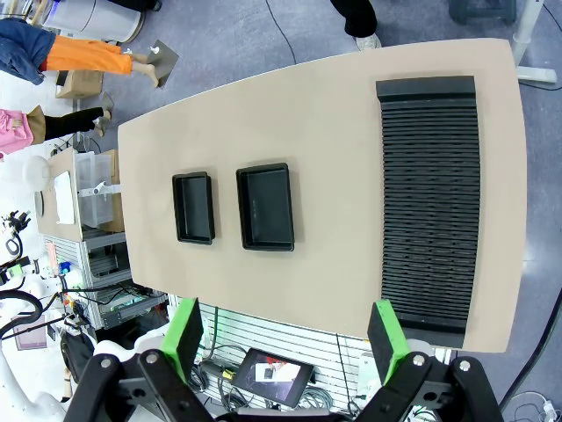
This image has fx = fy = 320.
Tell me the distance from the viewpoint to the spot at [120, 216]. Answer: It's about 211.2 centimetres away.
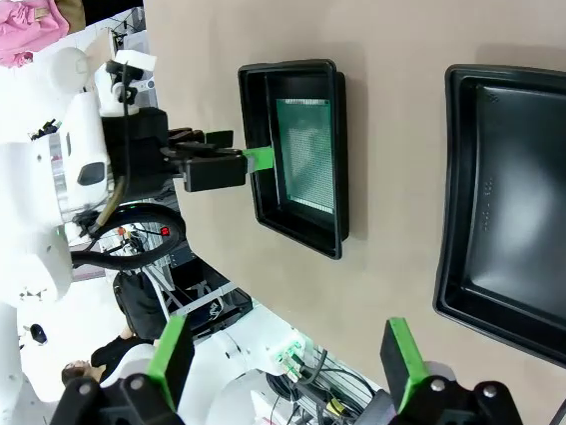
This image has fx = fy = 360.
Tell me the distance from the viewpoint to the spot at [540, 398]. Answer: It's about 22.8 centimetres away.
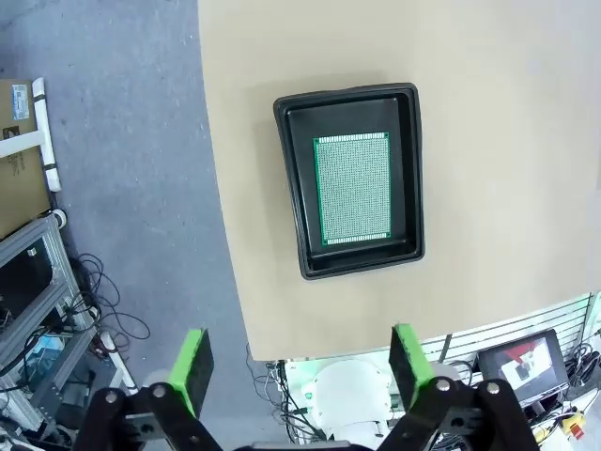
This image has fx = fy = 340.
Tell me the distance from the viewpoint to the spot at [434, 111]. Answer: It's about 33.0 centimetres away.
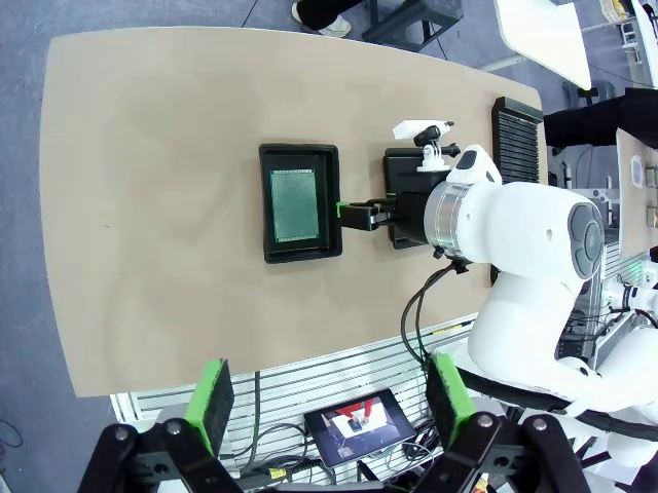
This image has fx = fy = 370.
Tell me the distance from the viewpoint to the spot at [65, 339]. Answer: It's about 47.3 centimetres away.
